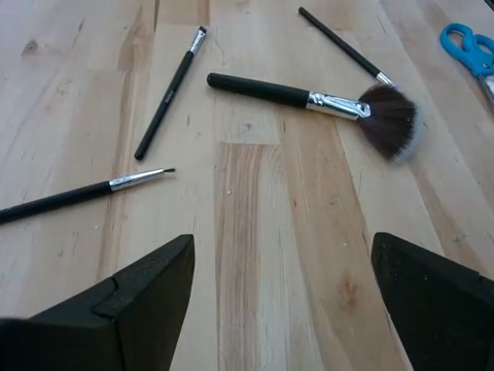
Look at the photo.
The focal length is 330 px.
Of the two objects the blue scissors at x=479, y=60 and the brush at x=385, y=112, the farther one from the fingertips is the blue scissors.
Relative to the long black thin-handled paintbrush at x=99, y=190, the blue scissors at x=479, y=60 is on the right in the image.
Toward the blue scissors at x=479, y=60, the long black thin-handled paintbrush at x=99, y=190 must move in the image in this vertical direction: up.
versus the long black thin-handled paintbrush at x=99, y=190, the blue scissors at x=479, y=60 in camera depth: farther
